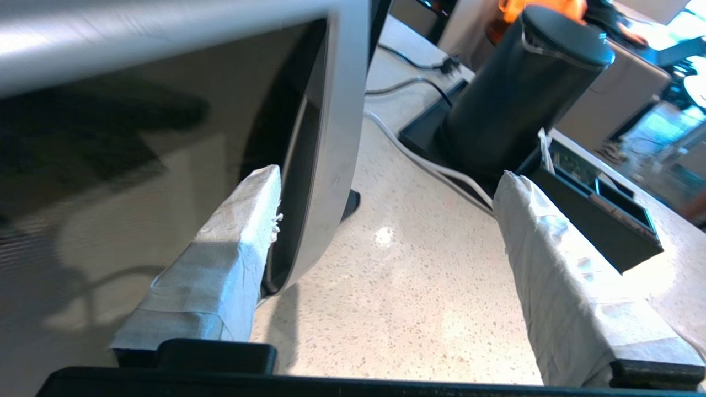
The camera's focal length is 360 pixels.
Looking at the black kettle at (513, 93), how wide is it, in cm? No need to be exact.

11 cm

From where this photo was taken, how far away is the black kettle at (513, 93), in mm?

418 mm

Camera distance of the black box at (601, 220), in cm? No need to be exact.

42 cm

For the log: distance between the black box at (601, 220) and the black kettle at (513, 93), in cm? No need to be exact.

18 cm

